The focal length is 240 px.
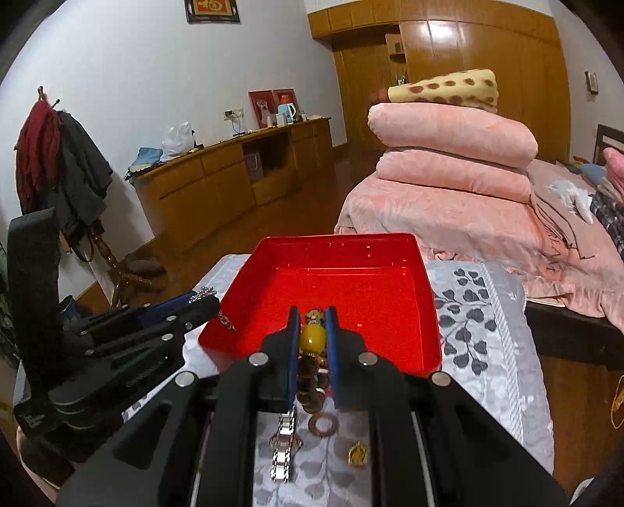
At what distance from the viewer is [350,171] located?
8.551 ft

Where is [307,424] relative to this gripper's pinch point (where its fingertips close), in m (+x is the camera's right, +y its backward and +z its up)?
(-0.007, -0.073, -0.136)

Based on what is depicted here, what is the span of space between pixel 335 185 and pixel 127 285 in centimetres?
197.6

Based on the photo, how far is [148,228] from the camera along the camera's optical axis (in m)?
1.60

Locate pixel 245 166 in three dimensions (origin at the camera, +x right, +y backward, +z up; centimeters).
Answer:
(-53.8, -178.7, 72.0)

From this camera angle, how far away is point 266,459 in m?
0.17

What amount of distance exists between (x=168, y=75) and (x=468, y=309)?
7.760ft

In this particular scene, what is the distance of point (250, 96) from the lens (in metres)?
2.06

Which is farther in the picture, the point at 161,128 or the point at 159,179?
the point at 161,128

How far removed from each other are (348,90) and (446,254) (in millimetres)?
3718

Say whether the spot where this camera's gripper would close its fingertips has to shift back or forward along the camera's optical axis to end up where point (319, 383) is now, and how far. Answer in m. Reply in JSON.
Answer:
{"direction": "back", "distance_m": 0.028}

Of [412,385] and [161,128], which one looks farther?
[161,128]

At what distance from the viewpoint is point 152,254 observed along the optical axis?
163.2 cm

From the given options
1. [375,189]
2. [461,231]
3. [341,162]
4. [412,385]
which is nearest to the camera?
[412,385]

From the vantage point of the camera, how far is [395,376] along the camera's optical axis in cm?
6.4

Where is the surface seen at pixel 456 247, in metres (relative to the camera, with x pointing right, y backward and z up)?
(0.426, -0.622, 0.027)

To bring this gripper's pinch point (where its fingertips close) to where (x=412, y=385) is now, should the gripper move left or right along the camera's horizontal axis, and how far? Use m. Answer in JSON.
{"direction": "right", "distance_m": 0.030}

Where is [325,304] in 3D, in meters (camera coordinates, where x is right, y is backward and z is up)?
(0.019, -0.348, -0.070)

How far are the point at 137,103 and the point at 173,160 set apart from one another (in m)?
0.72

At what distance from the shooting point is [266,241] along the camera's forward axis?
39.7cm

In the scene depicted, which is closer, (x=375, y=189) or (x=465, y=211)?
(x=465, y=211)

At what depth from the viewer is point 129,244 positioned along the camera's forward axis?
1480 mm

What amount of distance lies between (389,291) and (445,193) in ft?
1.94

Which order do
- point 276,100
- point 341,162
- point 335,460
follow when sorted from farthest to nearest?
point 341,162, point 276,100, point 335,460

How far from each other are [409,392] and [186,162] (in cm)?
167.4

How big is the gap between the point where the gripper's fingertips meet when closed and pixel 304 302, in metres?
0.23

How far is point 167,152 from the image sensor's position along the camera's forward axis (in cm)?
132.9
